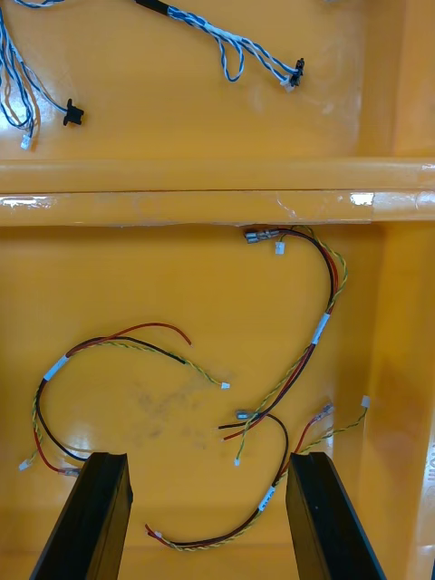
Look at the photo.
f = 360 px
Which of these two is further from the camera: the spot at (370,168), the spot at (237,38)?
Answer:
the spot at (237,38)
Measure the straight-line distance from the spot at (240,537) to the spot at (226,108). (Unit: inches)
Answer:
13.0 inches
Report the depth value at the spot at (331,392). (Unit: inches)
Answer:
10.6 inches
